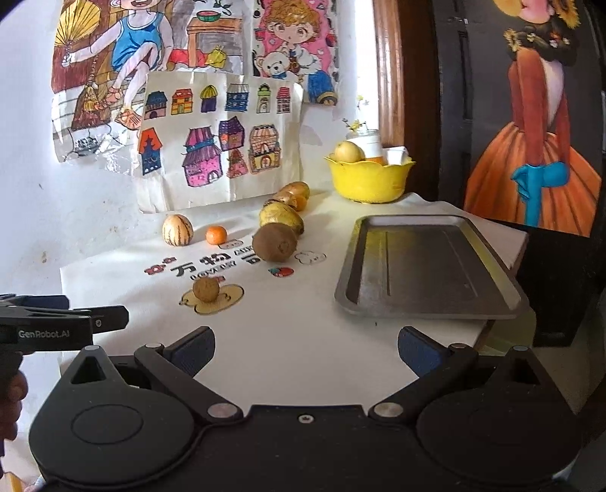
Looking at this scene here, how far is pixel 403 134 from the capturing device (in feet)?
2.11

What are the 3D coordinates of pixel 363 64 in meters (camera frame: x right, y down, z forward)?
(0.153, -0.529, 0.617)

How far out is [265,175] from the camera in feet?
1.89

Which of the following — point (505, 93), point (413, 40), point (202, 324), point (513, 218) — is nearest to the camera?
point (202, 324)

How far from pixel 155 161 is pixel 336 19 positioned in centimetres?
58.9

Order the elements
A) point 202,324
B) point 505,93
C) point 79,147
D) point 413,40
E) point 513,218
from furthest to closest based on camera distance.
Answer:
point 513,218, point 505,93, point 413,40, point 79,147, point 202,324

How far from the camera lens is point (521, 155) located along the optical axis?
0.68m

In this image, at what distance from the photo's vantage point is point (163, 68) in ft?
1.19

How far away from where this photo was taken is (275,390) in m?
0.18

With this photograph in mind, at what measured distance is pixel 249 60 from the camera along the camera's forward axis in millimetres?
460

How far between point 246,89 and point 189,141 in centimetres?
15.7

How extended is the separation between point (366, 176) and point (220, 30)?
42.7 centimetres

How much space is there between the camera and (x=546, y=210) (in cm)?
71.0

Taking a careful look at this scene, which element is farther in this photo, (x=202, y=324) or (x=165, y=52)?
(x=165, y=52)

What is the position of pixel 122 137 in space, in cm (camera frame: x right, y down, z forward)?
(-30.7, -20.5, 36.7)

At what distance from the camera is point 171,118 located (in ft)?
1.33

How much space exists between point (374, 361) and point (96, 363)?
0.19m

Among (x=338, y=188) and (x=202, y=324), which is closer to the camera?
(x=202, y=324)

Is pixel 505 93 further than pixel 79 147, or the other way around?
pixel 505 93

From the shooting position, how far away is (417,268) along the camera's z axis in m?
0.33

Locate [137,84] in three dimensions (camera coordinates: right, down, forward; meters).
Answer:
(-0.283, -0.297, 0.343)

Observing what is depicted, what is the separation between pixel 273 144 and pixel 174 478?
0.60m

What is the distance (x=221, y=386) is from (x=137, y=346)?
0.10m
